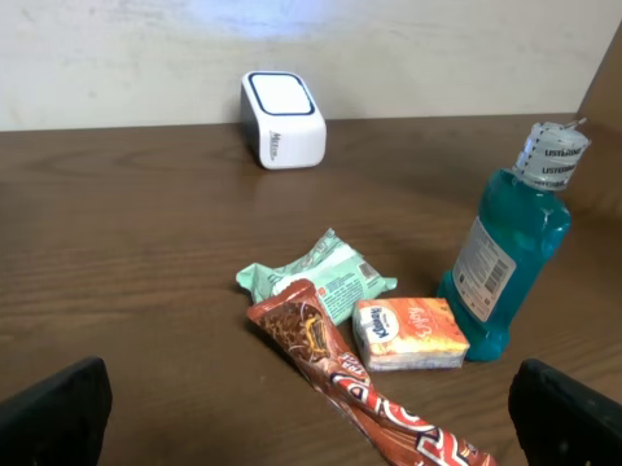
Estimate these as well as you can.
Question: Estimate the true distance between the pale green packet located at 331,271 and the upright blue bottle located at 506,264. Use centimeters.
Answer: About 12.5 cm.

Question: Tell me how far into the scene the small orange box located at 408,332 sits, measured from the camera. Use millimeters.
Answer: About 298 mm.

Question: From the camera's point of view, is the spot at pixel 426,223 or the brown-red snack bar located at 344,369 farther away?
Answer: The spot at pixel 426,223.

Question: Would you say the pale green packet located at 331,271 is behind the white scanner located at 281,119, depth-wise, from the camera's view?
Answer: No.

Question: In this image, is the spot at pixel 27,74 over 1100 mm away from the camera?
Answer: No.

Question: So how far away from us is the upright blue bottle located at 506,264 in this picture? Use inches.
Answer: About 11.0 in.

